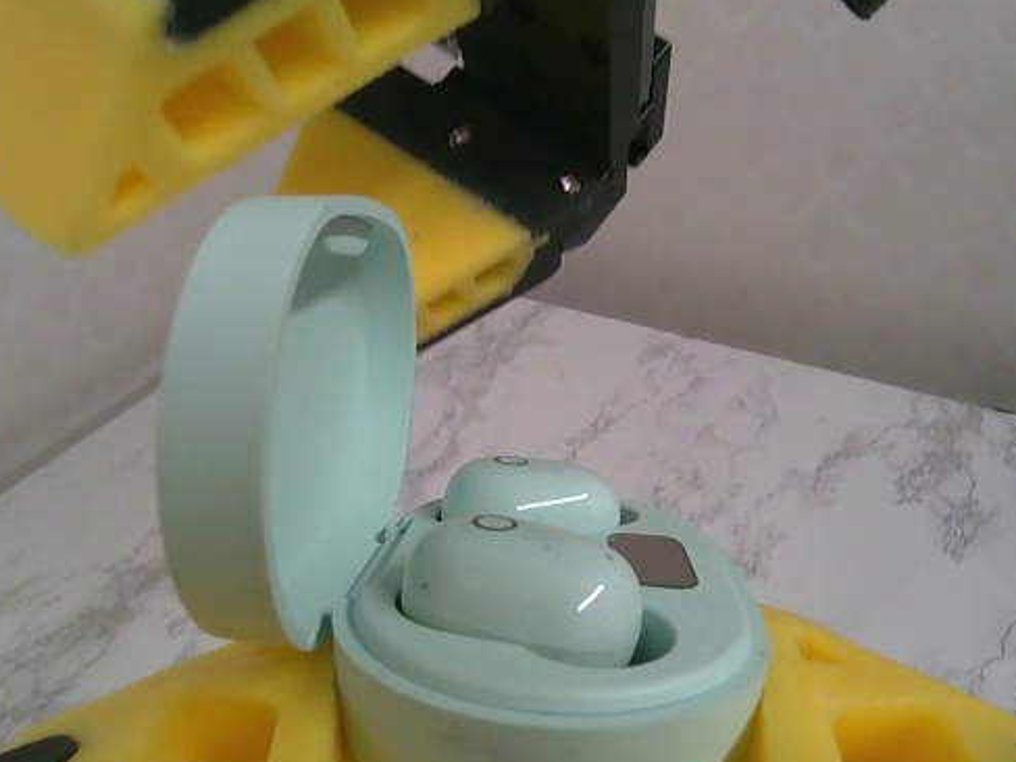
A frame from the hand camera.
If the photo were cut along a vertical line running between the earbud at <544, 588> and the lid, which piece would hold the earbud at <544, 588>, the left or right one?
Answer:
Right
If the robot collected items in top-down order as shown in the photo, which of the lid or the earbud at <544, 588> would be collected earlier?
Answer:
The lid
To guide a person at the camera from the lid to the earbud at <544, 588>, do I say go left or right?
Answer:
Right
